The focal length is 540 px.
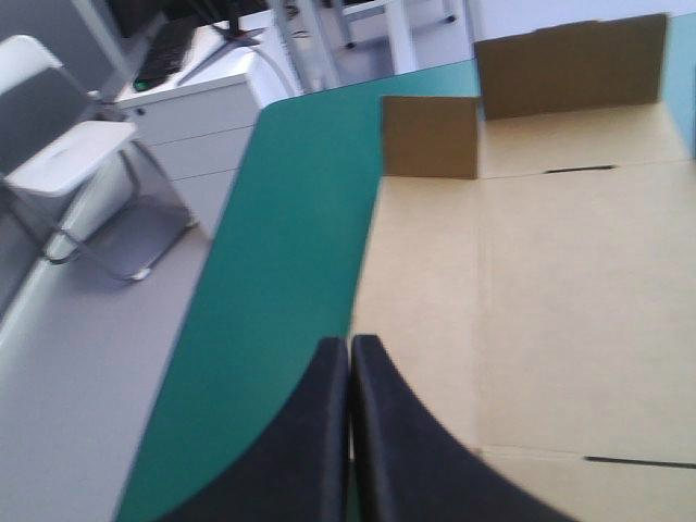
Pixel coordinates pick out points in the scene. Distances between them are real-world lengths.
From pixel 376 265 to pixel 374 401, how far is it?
1.230ft

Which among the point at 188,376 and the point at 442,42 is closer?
the point at 188,376

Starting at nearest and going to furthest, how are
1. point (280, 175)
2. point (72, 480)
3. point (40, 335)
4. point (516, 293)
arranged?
point (516, 293)
point (280, 175)
point (72, 480)
point (40, 335)

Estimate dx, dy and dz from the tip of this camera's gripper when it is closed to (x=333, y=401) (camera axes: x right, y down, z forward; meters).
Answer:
(-0.003, -0.004, -0.032)

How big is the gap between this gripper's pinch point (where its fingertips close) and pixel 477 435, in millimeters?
247

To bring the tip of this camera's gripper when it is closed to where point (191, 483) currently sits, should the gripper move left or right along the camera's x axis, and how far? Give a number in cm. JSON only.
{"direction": "left", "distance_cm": 10.4}

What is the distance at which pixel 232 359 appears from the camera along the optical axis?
43.5 cm

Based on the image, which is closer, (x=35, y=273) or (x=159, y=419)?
(x=159, y=419)

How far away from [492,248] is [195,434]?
0.886ft

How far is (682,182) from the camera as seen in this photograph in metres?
0.438

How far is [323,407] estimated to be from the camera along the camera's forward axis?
0.086 meters

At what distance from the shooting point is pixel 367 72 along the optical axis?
2412 millimetres

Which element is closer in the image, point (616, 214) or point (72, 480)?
point (616, 214)

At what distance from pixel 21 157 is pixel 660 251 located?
5.995ft

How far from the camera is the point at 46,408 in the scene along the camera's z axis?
1.655 meters

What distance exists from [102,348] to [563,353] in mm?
1709

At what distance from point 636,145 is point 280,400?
0.379 metres

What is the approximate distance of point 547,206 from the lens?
459 millimetres

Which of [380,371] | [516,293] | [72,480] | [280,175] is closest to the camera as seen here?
[380,371]

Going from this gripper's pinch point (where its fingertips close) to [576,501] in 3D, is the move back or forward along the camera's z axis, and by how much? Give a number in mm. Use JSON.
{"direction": "forward", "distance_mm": 177}

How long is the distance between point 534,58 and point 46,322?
6.419 ft

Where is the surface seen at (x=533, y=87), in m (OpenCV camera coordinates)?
(0.187, -0.145, 0.534)

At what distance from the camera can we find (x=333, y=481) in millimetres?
67

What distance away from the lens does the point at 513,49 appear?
1.678 ft

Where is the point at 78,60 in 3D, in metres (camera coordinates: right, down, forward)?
(-1.271, -0.837, 2.610)

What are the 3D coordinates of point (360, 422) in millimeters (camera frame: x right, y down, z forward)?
(3, 32, 93)

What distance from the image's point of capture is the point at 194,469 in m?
0.375
